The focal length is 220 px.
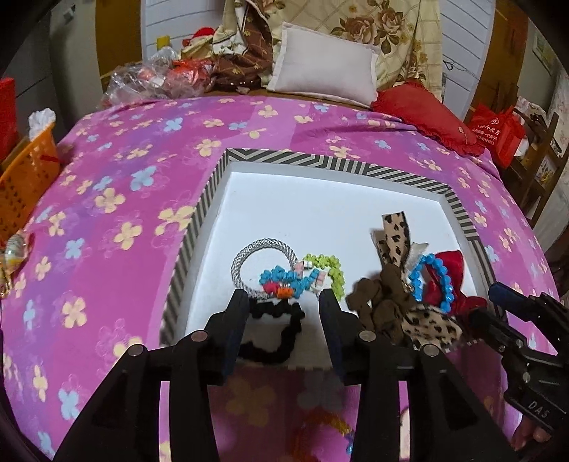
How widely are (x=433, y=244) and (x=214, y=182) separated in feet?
0.881

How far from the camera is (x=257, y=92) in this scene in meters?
0.639

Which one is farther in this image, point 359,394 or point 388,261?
point 388,261

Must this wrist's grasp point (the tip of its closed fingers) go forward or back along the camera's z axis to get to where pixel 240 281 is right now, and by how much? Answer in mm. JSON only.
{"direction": "forward", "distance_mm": 48}

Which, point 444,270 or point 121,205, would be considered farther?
point 121,205

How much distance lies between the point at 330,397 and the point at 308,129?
1.202 feet

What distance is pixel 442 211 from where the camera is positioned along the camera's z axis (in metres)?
0.270

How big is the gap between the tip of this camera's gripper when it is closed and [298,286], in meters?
0.046

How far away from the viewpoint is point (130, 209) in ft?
0.726

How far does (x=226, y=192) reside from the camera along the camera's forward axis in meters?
0.245

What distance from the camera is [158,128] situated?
35.8cm

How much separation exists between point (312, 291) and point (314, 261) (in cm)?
2.7

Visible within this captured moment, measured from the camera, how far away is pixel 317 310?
0.565 ft

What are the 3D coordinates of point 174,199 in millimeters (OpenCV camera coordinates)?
(-133, -47, 236)

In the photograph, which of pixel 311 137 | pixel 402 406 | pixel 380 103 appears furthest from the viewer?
pixel 380 103

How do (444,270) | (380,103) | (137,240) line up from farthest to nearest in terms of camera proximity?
(380,103), (137,240), (444,270)

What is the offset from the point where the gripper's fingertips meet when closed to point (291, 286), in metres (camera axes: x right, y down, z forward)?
(0.006, 0.003, 0.040)

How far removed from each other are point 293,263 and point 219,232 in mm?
80

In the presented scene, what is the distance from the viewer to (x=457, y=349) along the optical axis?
0.385 feet

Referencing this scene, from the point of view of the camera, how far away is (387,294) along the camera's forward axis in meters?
0.156

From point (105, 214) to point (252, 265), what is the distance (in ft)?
0.695

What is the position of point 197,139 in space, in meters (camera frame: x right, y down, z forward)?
(-0.151, -0.171, 0.328)

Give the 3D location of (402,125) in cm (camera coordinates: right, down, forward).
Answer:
(30.6, -29.4, 45.4)

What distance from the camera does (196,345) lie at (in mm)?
70

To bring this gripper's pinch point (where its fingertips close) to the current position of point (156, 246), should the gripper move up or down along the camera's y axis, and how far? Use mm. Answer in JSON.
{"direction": "up", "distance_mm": 27}

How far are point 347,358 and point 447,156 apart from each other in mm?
598

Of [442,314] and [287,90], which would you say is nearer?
[442,314]
